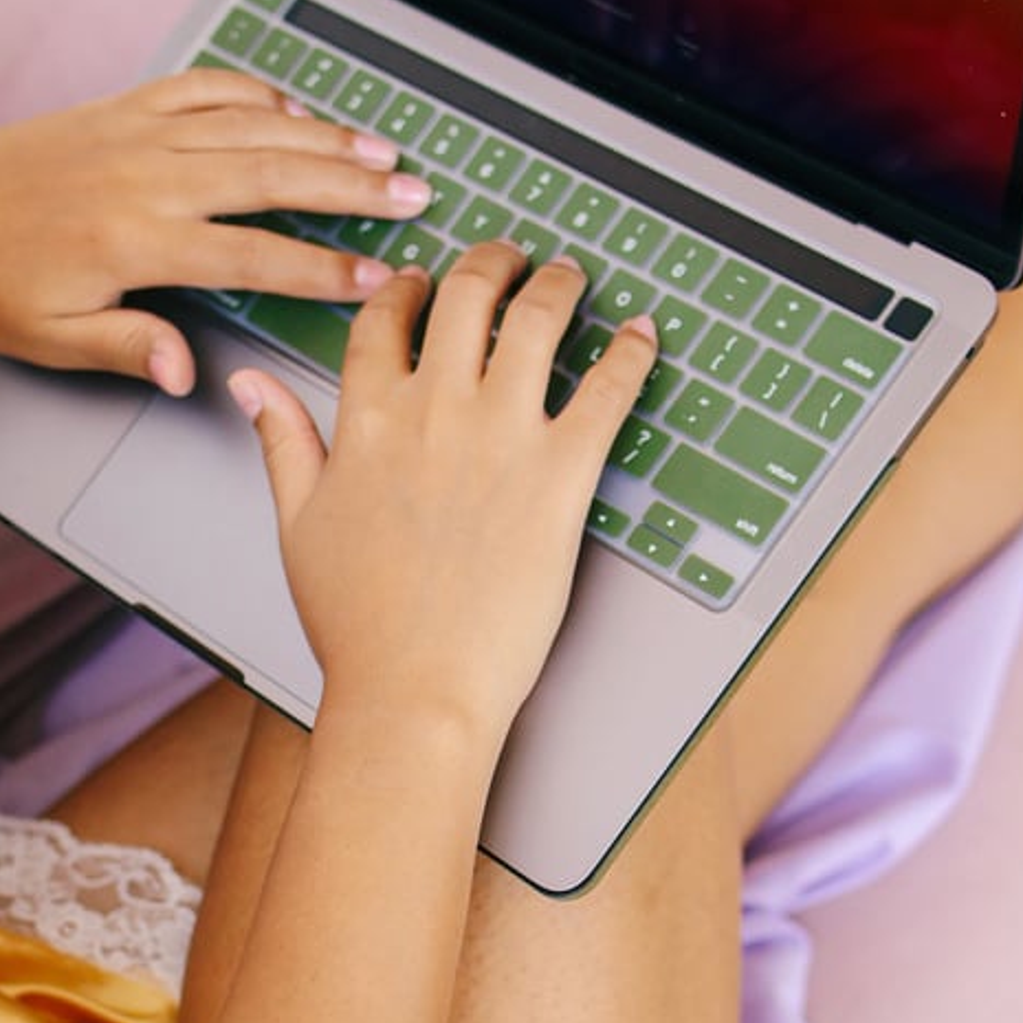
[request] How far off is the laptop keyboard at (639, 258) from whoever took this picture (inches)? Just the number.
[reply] 35.6
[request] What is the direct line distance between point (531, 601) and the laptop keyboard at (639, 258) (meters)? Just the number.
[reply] 0.144
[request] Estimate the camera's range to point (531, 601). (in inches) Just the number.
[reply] 33.0
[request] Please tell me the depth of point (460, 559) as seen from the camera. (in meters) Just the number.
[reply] 0.844
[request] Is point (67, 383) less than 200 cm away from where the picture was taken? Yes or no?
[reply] yes
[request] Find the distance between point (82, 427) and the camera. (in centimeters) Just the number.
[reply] 97.3
